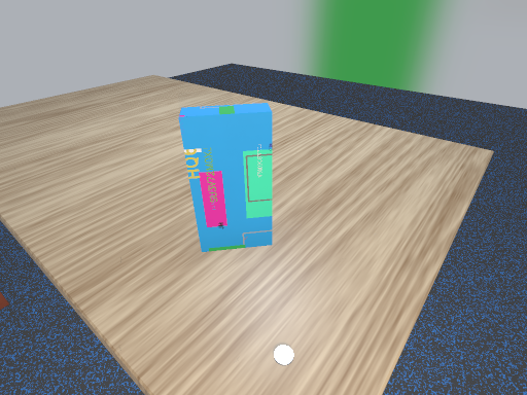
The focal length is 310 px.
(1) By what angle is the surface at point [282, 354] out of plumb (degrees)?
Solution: 90°
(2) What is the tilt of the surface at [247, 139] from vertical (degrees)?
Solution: 0°
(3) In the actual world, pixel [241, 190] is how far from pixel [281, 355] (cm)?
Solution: 17.2 cm
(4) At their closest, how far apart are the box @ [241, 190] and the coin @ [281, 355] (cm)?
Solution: 13.8 cm
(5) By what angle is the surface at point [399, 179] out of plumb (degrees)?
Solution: 90°
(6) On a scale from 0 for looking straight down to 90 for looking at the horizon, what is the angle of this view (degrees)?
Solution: 56°
